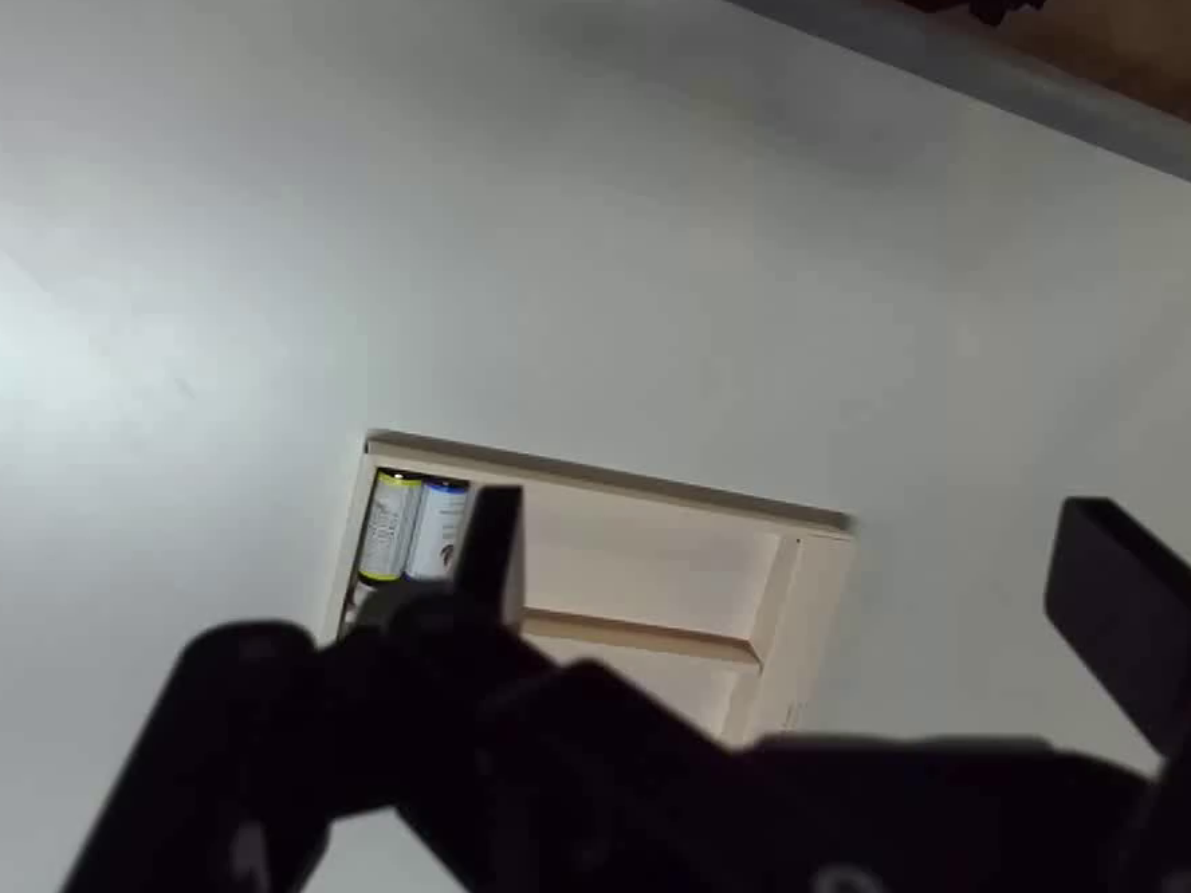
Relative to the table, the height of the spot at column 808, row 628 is 2.4 centimeters.
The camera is 50.4 centimeters above the table.
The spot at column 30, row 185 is 0.0 centimeters above the table.
